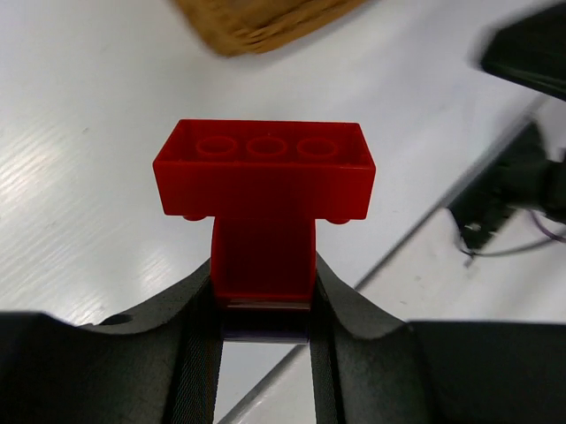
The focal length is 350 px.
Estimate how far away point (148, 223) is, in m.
0.29
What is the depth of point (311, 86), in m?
0.34
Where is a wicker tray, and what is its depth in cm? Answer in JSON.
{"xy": [236, 26], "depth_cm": 23.8}
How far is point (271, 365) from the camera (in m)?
0.36
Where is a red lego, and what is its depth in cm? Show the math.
Location: (268, 177)
Edge pixels: (165, 212), (364, 216)
Size in pixels = √((364 - 165)² + (216 - 212)²) = 199 px
Physical size ≈ 6.0 cm
Distance = focal length × physical size / size in pixels = 350 × 6.0 / 199 = 10.6 cm
